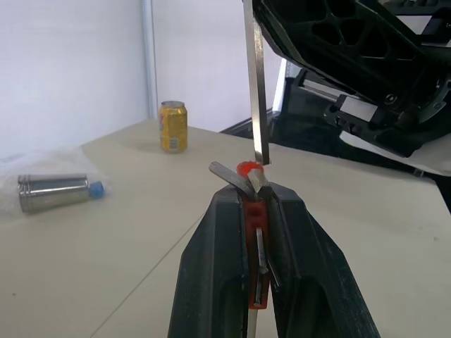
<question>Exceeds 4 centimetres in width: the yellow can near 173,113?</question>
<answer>yep</answer>
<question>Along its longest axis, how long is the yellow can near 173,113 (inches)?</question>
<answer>It's 4.7 inches long.</answer>
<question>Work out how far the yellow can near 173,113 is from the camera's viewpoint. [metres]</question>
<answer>The camera is 0.627 metres from the yellow can near 173,113.</answer>
